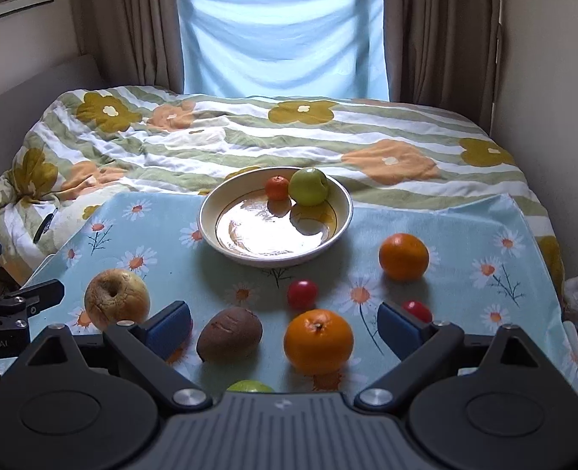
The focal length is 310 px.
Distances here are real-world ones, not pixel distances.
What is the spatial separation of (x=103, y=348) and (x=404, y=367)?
83 millimetres

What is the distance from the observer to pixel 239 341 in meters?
0.268

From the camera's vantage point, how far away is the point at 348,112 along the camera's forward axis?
113.4cm

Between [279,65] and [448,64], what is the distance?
0.866 meters

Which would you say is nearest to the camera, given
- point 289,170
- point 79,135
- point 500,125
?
point 289,170

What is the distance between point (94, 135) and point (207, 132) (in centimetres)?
49.5

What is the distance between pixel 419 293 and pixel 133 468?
0.341 meters

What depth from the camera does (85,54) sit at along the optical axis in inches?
51.24

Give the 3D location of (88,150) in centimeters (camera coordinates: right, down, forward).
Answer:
(-77.9, -32.7, 103.3)

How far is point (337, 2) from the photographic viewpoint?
125.3cm

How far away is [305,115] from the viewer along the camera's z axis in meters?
1.150

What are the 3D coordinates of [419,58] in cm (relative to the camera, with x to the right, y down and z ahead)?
(61.5, -82.1, 123.3)

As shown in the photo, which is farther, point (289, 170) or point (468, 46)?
point (468, 46)

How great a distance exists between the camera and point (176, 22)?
1.335 m

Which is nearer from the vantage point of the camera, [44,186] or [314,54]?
[44,186]

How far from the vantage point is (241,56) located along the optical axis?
4.948ft

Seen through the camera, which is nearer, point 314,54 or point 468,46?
point 468,46

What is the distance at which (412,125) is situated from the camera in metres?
1.087

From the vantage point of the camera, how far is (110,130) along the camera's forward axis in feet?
3.661

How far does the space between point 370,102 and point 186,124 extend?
786 mm

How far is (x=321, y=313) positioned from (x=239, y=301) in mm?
109

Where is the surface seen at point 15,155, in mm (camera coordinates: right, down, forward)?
(-1157, -333, 941)

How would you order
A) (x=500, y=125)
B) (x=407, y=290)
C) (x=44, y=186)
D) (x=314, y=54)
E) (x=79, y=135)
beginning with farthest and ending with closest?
1. (x=314, y=54)
2. (x=500, y=125)
3. (x=79, y=135)
4. (x=44, y=186)
5. (x=407, y=290)
